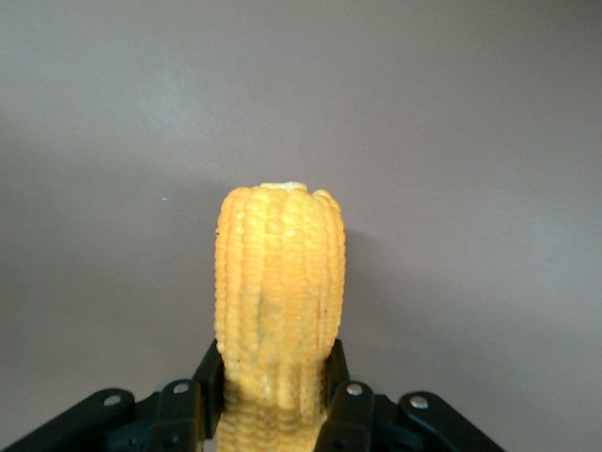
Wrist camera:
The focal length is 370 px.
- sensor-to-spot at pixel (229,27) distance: 0.214 meters.
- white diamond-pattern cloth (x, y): Not in frame.
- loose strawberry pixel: Loose strawberry not visible.
